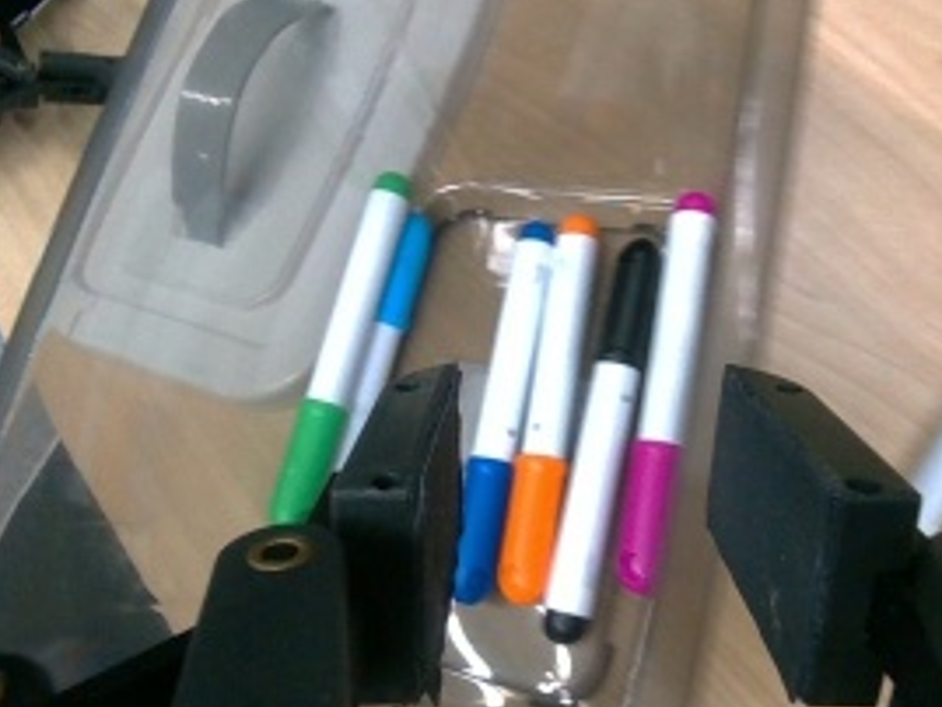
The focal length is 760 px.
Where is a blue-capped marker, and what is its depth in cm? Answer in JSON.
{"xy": [516, 334], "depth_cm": 26.5}
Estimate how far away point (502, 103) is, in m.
0.317
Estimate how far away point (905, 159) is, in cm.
26.4
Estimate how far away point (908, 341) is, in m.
0.247
